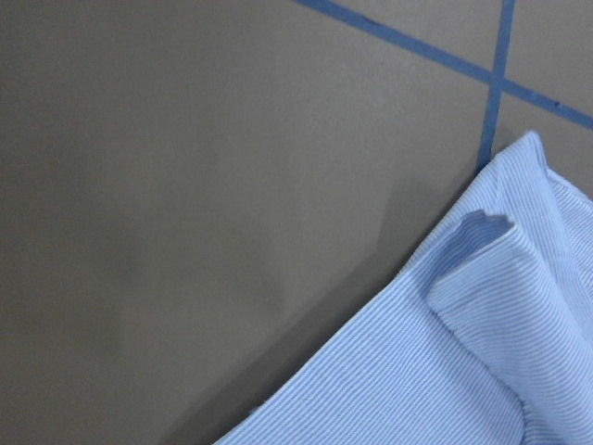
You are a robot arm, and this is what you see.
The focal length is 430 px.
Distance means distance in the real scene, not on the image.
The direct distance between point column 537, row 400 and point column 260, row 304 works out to 15.9 centimeters.
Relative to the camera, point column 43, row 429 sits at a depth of 18.6 centimeters.
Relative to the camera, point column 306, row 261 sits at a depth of 22.6 centimeters.
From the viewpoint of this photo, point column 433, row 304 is 23.1 centimeters away.
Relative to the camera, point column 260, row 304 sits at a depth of 21.7 centimeters.
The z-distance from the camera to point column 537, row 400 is 23.2 centimeters.
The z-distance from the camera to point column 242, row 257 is 21.6 centimeters.
